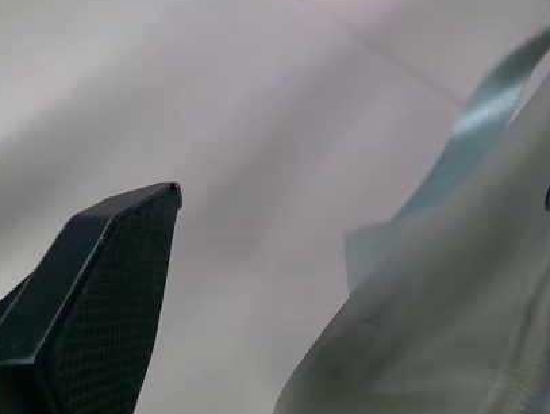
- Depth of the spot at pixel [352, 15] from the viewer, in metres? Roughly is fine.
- The spot at pixel [352, 15] appears at a camera distance of 0.38 metres.
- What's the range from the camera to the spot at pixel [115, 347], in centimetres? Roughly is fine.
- Relative to the camera, the spot at pixel [115, 347] sits at a depth of 7 centimetres.
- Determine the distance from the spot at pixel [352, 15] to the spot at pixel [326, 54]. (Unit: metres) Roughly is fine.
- The distance separating the spot at pixel [352, 15] and the spot at pixel [326, 54] is roughly 0.04 metres.
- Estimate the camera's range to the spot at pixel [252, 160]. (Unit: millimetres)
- Measured from the camera, the spot at pixel [252, 160] is 315 millimetres away.
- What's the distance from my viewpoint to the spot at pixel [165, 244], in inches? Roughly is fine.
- In camera coordinates, the spot at pixel [165, 244] has a depth of 4 inches.
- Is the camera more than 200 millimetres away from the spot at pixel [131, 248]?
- No.
